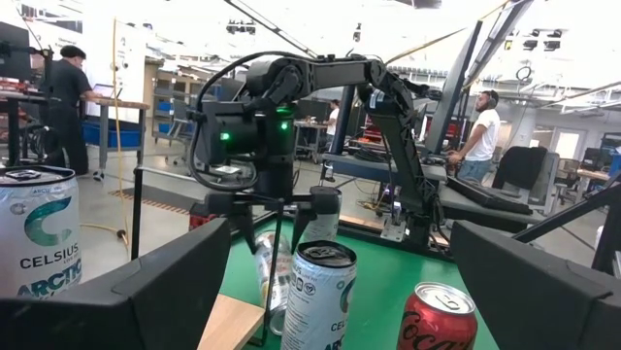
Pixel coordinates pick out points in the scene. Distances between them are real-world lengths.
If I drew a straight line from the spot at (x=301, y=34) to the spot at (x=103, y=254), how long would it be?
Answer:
About 4.06 m.
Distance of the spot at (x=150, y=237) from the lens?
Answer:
About 2.63 m.
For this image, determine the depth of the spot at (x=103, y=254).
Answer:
About 2.25 m.
